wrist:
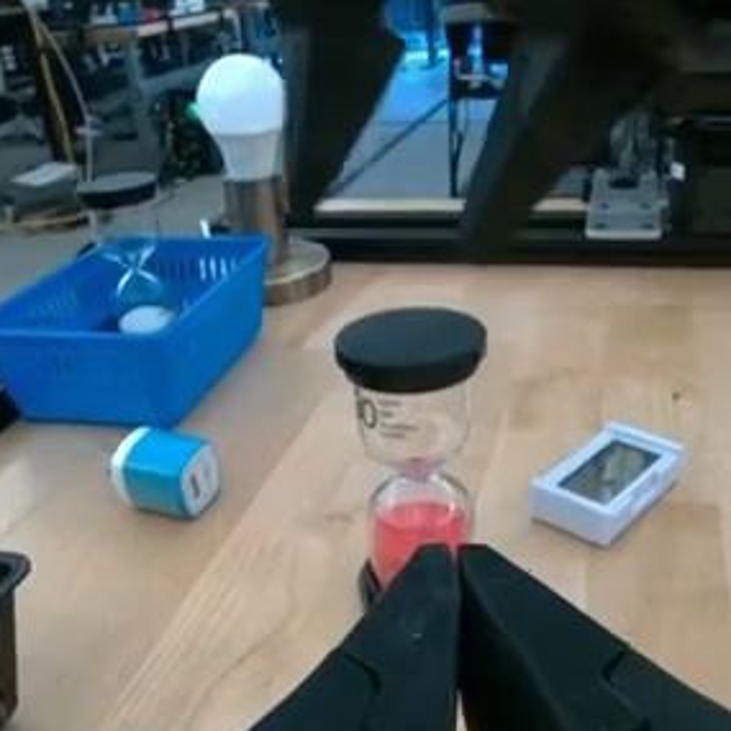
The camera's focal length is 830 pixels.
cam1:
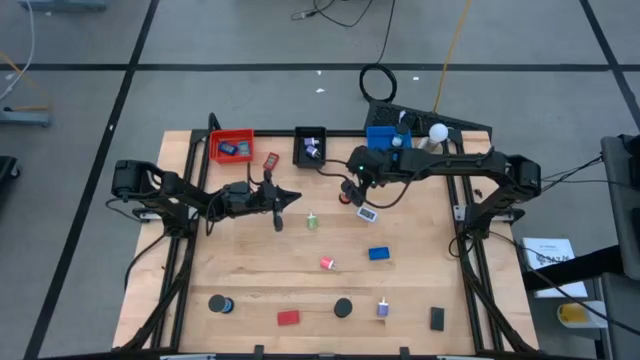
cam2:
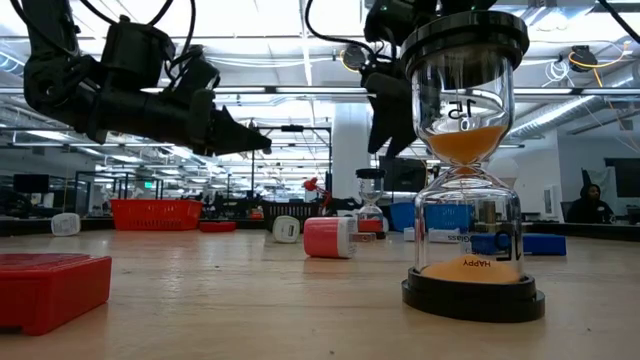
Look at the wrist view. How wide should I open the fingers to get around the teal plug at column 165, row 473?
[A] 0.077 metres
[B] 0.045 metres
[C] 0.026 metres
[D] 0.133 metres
B
